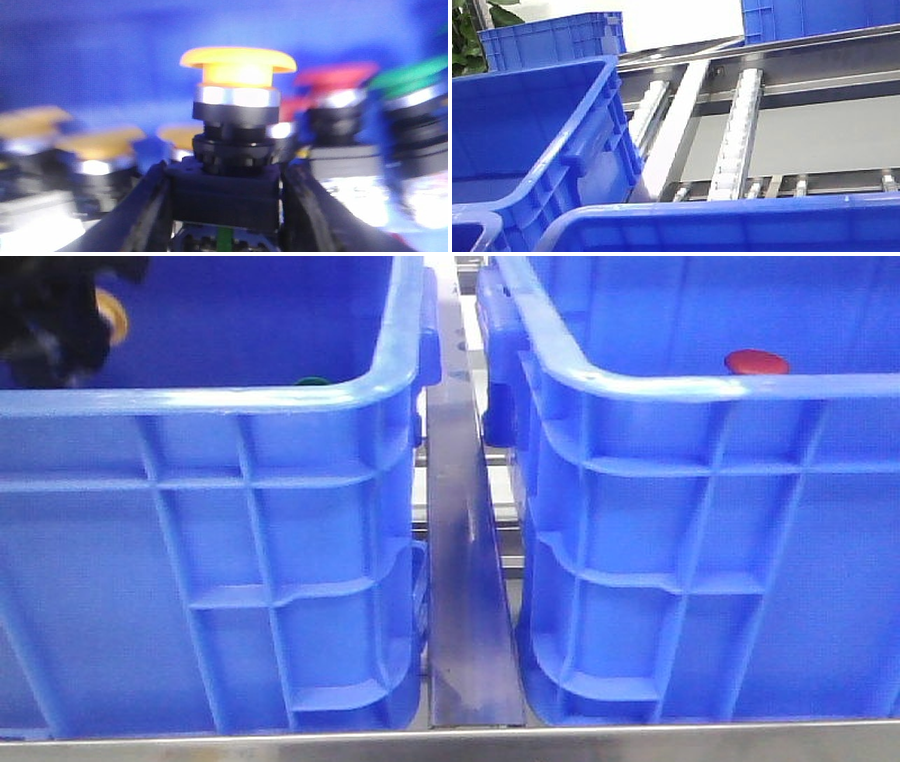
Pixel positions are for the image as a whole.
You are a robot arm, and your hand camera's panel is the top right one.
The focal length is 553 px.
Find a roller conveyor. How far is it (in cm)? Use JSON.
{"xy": [737, 132], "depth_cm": 81.8}
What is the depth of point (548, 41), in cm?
185.1
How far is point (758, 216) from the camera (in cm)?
37.8
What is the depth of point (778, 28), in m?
1.34
